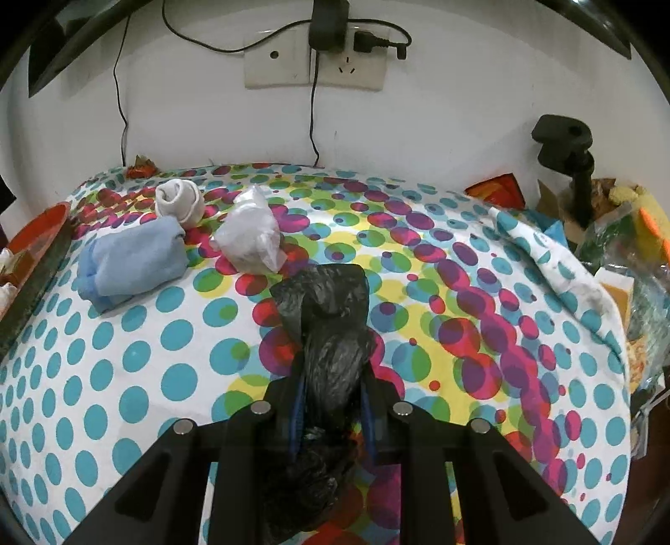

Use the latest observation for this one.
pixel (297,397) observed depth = 78 mm
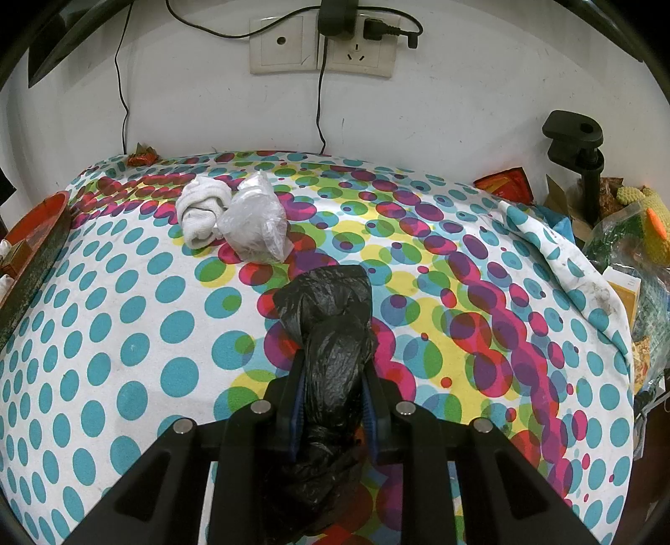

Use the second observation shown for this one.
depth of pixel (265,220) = 155 mm
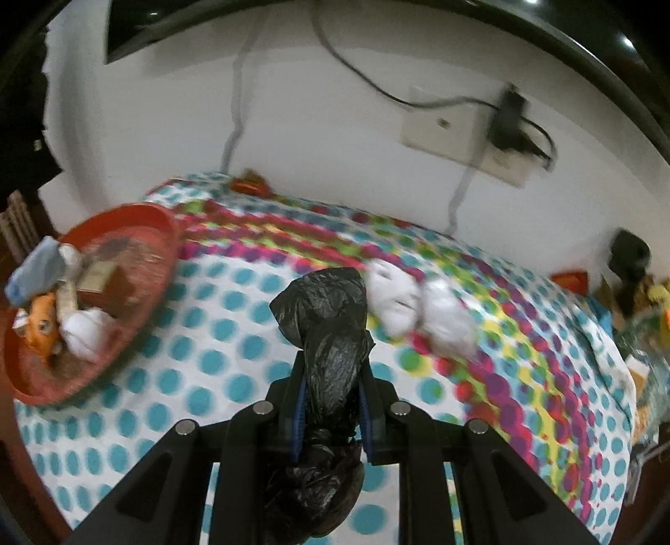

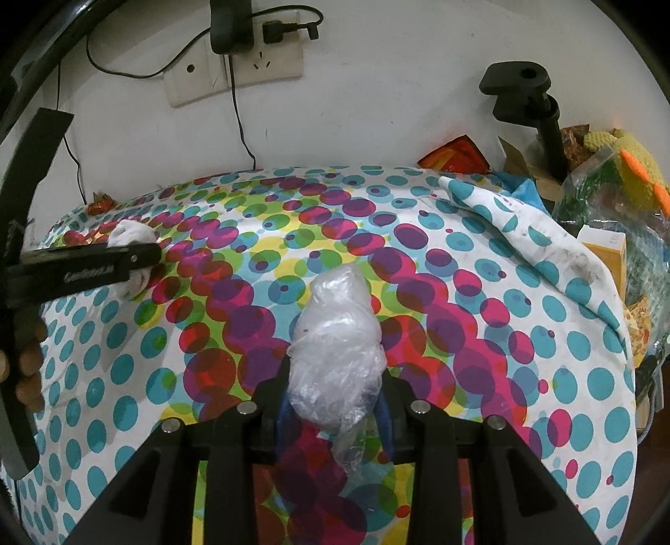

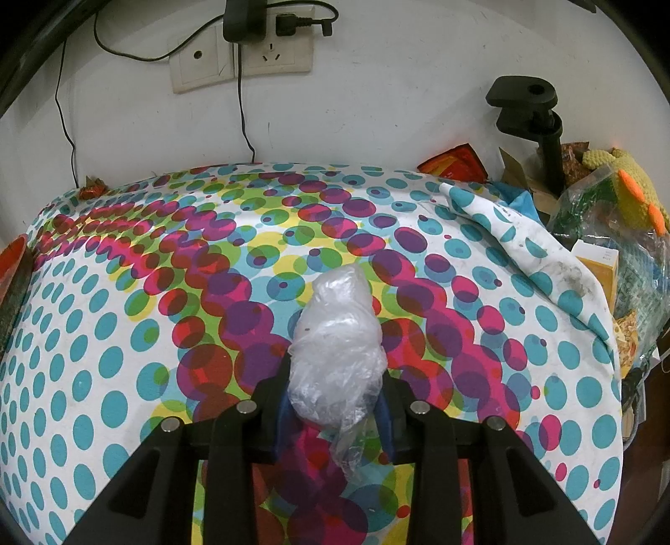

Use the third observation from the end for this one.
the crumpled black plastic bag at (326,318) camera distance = 121 mm
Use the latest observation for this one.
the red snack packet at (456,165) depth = 262 mm
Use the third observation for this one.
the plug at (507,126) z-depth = 180 mm
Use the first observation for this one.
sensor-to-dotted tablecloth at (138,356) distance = 131 mm
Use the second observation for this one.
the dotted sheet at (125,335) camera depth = 130 mm
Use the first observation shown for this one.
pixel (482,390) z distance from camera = 126 mm
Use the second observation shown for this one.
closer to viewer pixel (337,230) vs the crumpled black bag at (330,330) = the crumpled black bag at (330,330)
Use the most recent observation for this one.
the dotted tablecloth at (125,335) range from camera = 134 mm
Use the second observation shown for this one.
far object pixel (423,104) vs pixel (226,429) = pixel (423,104)
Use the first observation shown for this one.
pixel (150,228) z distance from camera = 154 mm
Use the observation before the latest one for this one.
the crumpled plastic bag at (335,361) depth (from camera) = 89 mm
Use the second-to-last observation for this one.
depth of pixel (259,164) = 294 mm
